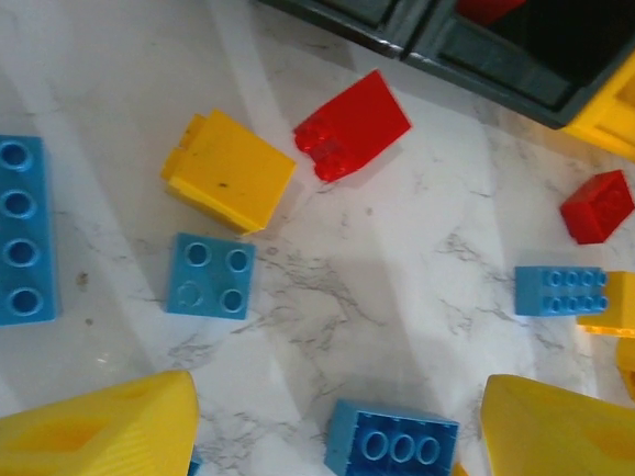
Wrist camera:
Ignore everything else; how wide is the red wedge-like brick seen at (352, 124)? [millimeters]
The red wedge-like brick seen at (352, 124): about 31 millimeters.
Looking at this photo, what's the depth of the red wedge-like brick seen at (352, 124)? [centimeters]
I'd say 19 centimeters.
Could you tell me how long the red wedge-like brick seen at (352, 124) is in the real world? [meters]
Roughly 0.05 meters.
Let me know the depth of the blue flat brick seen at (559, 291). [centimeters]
Close to 26 centimeters.
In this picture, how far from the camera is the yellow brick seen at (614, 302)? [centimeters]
I'd say 28 centimeters.
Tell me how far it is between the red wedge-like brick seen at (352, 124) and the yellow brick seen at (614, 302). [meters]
It's about 0.22 meters.
